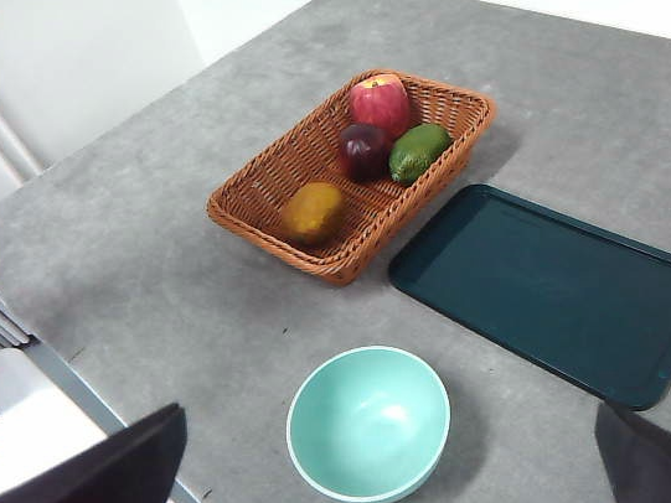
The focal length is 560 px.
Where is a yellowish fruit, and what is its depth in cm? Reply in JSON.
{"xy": [313, 212], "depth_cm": 55.0}
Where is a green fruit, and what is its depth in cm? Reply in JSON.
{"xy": [419, 151], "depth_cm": 57.6}
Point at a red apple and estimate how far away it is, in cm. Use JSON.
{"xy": [381, 104], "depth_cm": 61.8}
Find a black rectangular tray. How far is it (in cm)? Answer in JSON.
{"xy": [555, 288], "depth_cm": 51.0}
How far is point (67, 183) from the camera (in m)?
0.731
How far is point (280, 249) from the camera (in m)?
0.518
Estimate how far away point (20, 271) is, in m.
0.635
